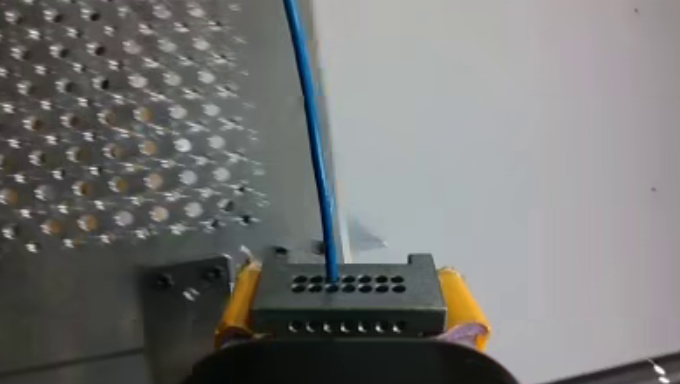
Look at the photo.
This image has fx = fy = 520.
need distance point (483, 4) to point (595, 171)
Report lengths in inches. 6.2 in
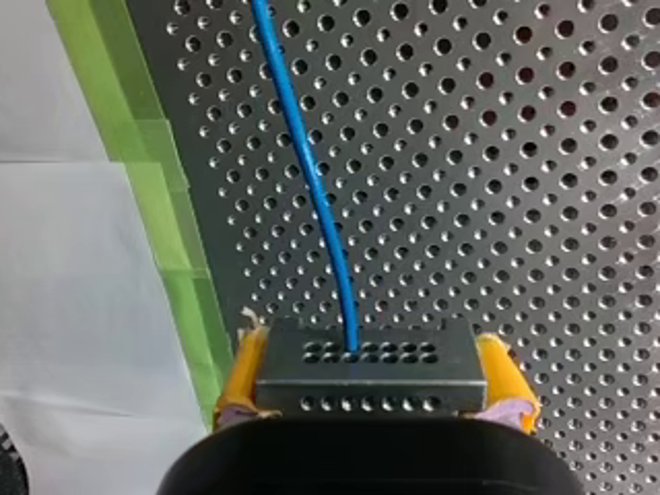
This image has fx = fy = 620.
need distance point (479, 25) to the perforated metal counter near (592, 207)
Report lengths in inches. 4.7 in
